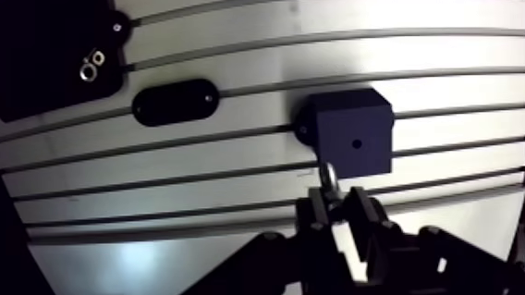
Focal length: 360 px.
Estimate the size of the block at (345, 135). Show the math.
Real size ~ 9.2 cm
Endpoints: (340, 91), (351, 177)
Size in the image = sqrt((351 - 340)**2 + (177 - 91)**2) = 87 px
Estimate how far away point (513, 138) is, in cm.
42.2
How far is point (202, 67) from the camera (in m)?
0.379
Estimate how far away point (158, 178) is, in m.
0.437
